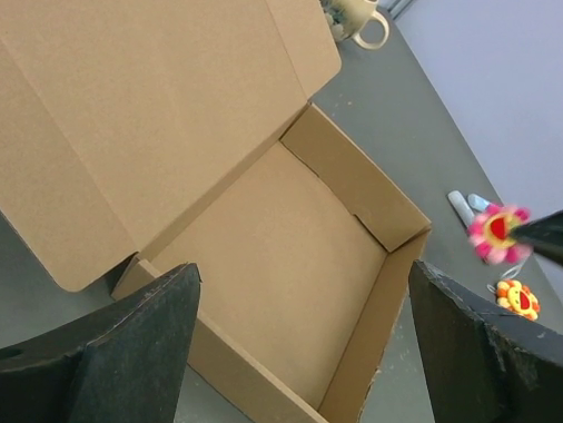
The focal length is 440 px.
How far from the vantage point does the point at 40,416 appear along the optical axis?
0.063m

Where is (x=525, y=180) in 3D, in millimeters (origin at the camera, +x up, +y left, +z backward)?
(55, -442, -764)

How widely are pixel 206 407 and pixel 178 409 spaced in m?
0.020

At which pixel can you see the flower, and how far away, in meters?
(497, 233), 0.462 meters

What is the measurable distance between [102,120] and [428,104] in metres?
0.646

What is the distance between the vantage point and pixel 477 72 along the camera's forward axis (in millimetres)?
812

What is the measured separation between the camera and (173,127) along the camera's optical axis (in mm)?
292

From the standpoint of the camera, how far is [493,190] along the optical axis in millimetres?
746

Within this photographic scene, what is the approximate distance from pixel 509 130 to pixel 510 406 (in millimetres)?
820

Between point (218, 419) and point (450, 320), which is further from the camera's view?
point (218, 419)

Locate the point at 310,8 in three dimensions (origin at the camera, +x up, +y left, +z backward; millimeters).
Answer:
(191, -28, -408)

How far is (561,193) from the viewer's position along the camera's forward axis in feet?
2.368

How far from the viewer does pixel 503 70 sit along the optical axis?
0.776 metres

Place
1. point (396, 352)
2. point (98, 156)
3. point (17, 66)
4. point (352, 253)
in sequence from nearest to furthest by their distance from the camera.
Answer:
1. point (17, 66)
2. point (98, 156)
3. point (396, 352)
4. point (352, 253)

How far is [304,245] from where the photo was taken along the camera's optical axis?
1.397 feet

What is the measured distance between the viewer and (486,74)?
0.800 m

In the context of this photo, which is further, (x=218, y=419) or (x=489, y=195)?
(x=489, y=195)

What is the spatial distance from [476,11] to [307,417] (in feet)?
2.672
